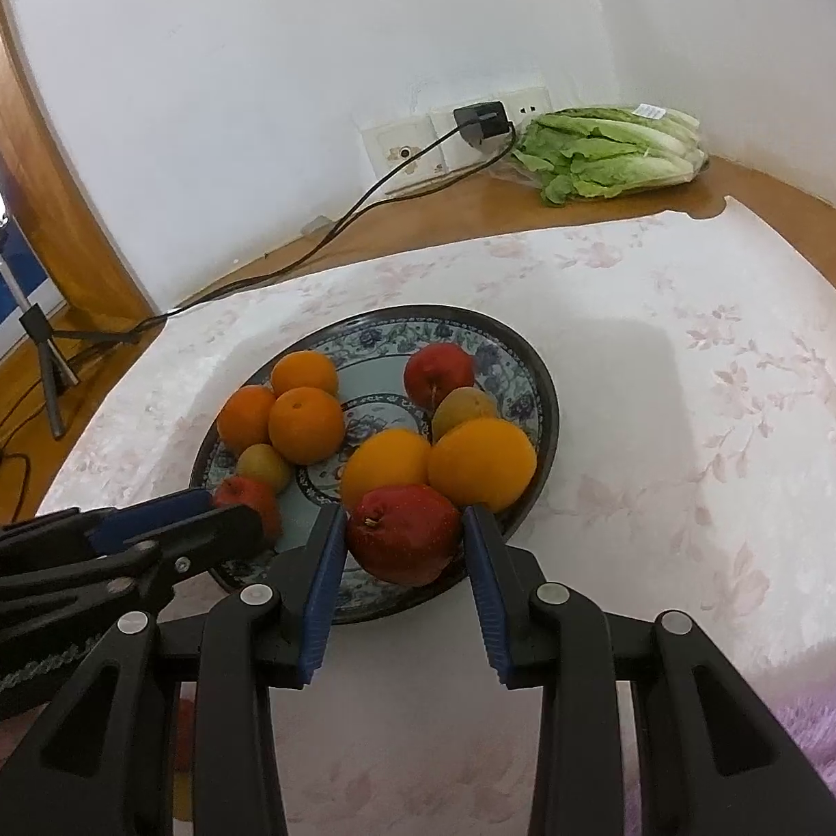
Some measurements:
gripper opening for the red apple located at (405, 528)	30 mm
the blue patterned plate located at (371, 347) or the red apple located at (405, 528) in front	the red apple
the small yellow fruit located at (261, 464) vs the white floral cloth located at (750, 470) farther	the small yellow fruit
